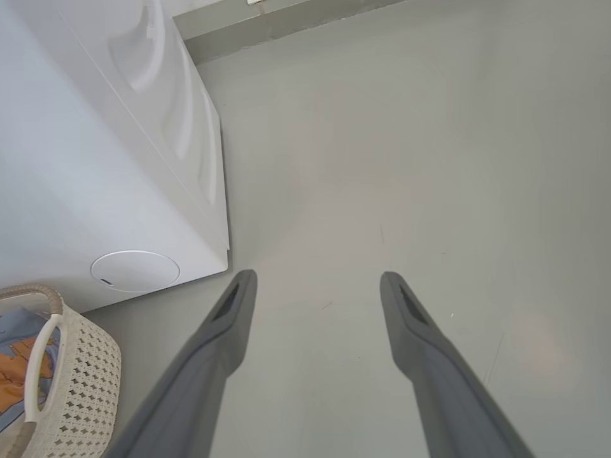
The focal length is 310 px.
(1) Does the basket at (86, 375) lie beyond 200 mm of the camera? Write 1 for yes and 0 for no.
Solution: 1
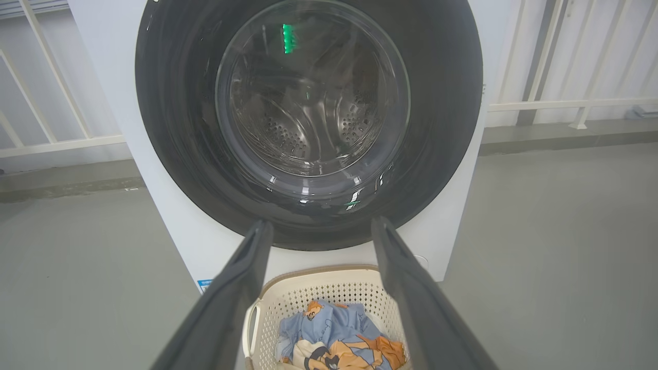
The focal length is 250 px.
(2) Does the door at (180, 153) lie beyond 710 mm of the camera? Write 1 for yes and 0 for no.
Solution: 0
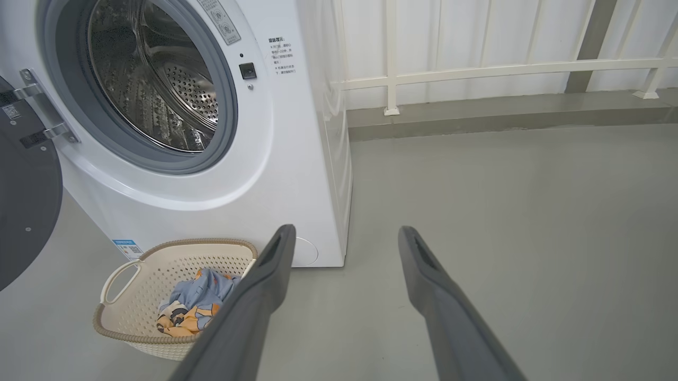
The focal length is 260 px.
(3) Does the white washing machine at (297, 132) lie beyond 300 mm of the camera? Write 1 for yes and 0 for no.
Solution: 1
